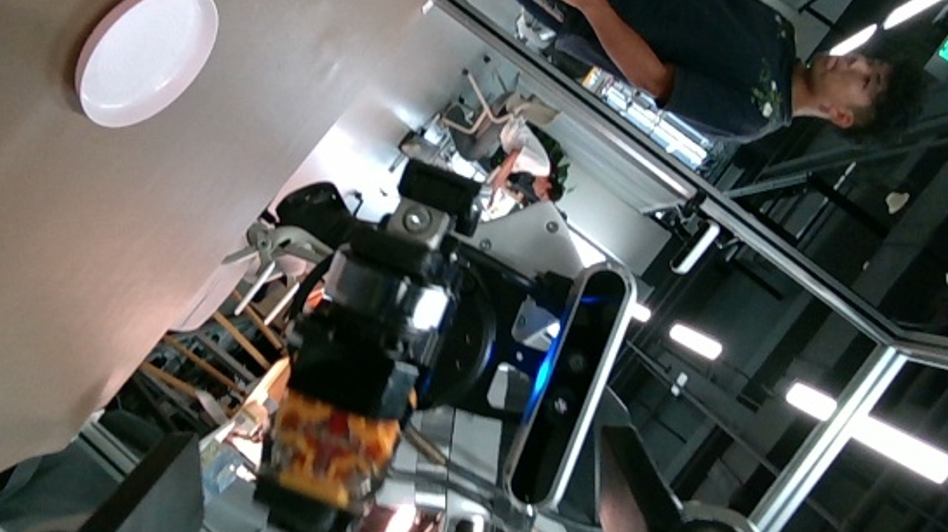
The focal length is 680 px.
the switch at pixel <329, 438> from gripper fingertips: 10cm
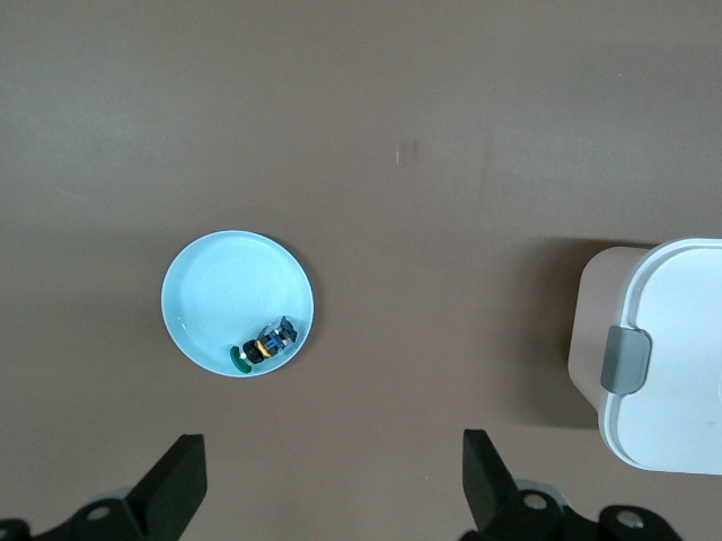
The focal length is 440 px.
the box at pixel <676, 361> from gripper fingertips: 38cm
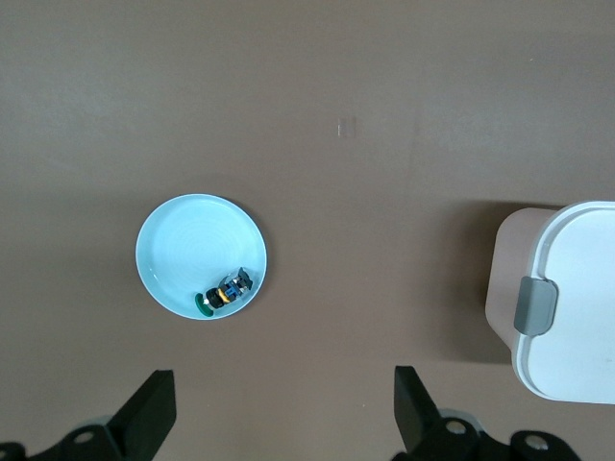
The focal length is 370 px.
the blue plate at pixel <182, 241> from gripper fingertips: 42cm
